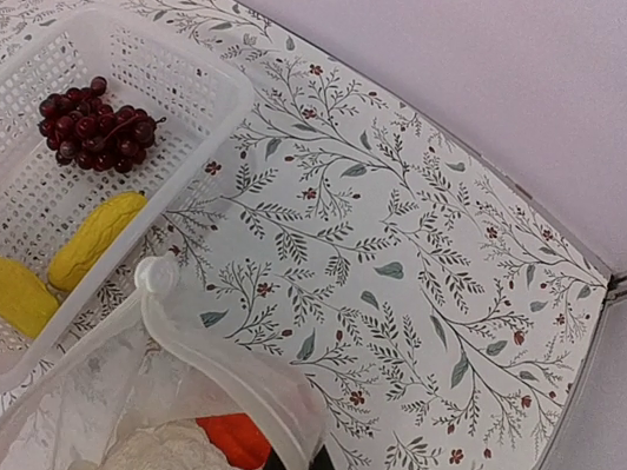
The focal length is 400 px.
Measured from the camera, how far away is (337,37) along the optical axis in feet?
1.616

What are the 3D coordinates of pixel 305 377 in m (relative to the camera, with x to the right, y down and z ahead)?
(-0.006, 0.133, 0.359)

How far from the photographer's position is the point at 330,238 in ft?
1.348

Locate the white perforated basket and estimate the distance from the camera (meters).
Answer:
[213,83], 0.352 meters

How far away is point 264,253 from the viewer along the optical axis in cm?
39.4

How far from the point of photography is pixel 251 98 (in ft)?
1.090

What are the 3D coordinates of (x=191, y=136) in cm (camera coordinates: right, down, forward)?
(-13.5, -11.1, 42.4)

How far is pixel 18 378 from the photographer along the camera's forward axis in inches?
8.67

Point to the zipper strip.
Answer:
[224,366]

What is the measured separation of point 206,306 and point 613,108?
465mm

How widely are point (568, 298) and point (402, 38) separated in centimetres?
38.2

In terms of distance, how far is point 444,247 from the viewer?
0.430m

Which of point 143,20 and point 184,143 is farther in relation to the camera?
point 184,143

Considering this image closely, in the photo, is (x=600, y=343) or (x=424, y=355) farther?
(x=600, y=343)

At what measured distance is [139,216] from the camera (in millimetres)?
280

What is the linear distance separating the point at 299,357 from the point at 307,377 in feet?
0.066

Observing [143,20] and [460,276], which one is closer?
[143,20]

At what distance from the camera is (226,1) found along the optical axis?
1.703ft

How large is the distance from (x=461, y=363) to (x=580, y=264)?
236mm
